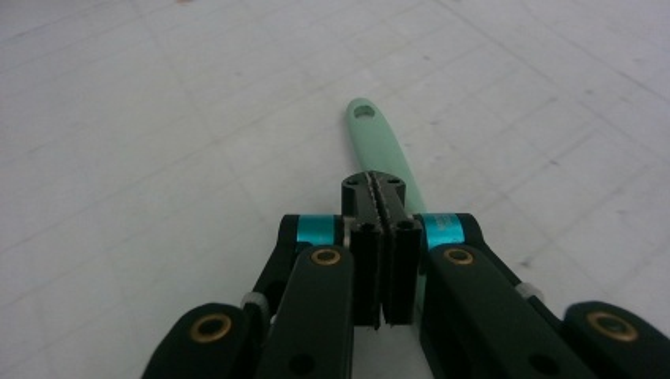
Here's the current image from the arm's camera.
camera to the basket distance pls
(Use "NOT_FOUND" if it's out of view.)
NOT_FOUND
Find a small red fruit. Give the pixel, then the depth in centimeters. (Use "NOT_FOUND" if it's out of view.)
NOT_FOUND
